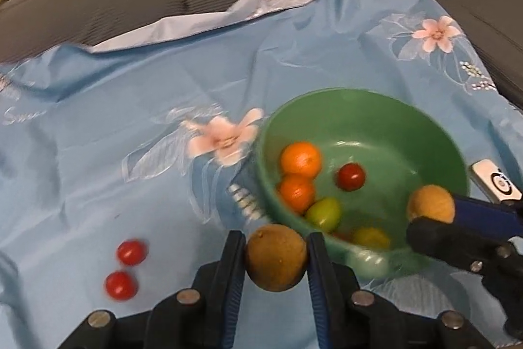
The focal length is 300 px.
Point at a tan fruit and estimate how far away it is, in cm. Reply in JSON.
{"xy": [277, 252], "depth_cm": 10.3}
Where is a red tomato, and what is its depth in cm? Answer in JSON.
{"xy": [120, 285], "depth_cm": 21.9}
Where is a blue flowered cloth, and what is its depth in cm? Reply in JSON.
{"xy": [58, 156], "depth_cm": 32.3}
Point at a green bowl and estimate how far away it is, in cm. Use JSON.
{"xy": [401, 147], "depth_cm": 33.8}
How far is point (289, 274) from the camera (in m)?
0.103
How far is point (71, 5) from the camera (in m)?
0.386
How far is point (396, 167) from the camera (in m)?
0.340
